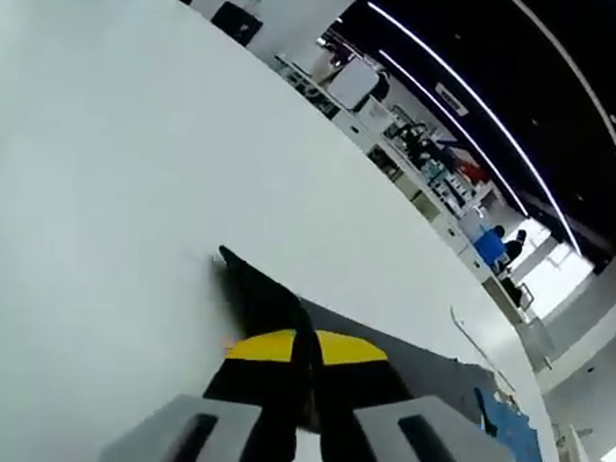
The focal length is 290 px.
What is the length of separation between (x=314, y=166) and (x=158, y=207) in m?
0.33

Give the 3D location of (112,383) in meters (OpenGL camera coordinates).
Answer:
(-0.076, -0.062, -0.082)

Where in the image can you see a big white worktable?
(19, 190)

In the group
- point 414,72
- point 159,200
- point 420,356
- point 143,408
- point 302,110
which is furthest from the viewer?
point 414,72

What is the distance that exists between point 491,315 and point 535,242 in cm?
601.2

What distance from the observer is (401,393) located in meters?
0.07

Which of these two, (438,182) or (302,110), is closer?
(302,110)

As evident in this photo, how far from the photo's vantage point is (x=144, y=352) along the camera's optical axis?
0.335ft

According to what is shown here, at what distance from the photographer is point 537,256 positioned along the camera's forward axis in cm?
456.2

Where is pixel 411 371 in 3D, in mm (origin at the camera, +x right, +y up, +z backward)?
(96, -133, -234)

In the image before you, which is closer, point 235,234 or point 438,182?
point 235,234

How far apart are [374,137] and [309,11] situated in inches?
55.02

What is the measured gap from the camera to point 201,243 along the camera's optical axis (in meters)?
0.17

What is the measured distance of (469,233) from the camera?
2587 mm

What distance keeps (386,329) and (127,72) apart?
1.275 ft

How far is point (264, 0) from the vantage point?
6.049 ft

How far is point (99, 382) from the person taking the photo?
78mm

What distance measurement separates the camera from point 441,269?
2.007 ft
